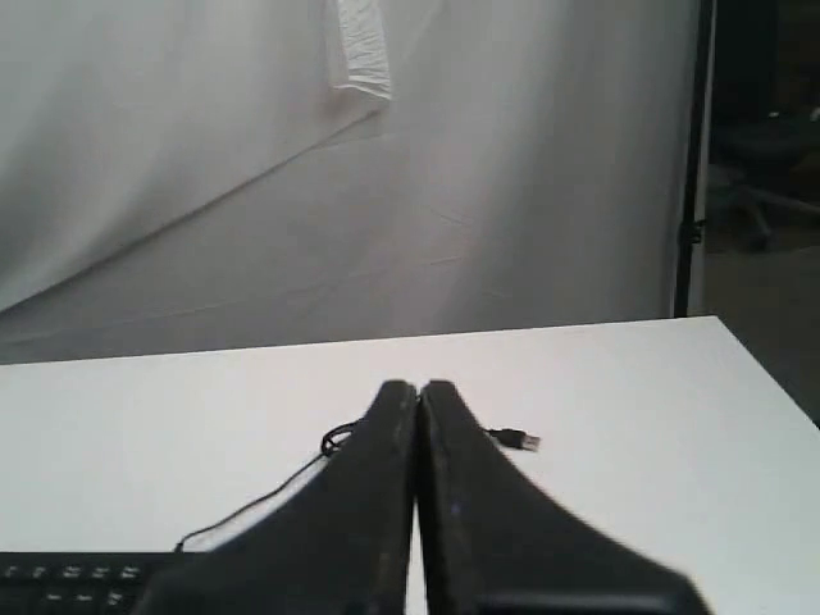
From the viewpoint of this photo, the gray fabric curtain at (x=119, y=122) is 100.8 cm away.
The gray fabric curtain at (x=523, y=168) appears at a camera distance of 101.4 cm.
